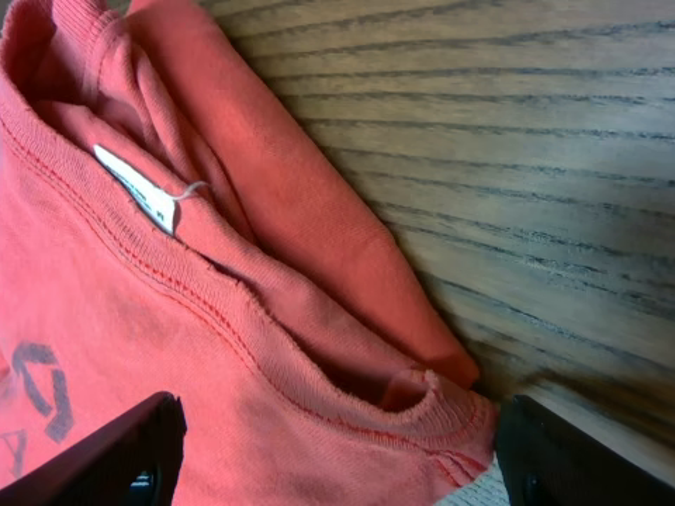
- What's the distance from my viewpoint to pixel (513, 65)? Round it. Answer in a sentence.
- The distance between the lens and pixel (513, 65) is 11cm.
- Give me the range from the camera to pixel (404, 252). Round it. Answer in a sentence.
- The z-distance from the camera to pixel (404, 252) is 13cm.
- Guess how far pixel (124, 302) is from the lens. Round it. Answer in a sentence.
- Pixel (124, 302) has a depth from the camera of 15cm.
